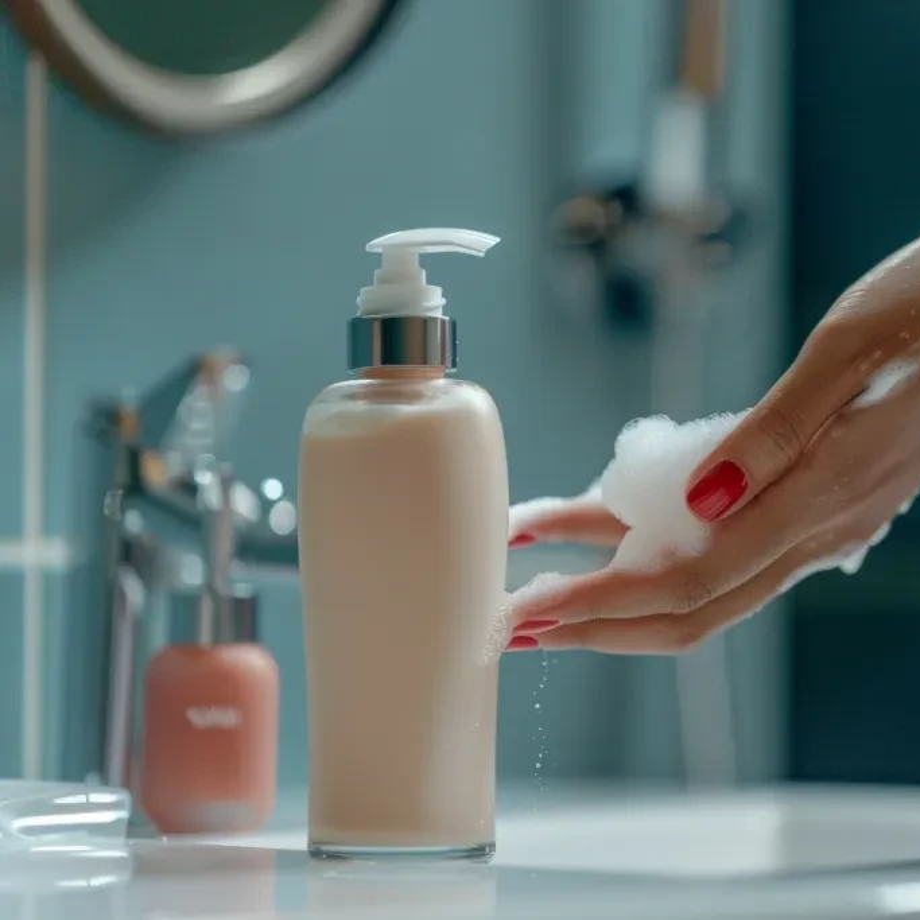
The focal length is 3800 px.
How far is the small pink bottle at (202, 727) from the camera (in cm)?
122.4
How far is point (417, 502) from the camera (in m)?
1.077
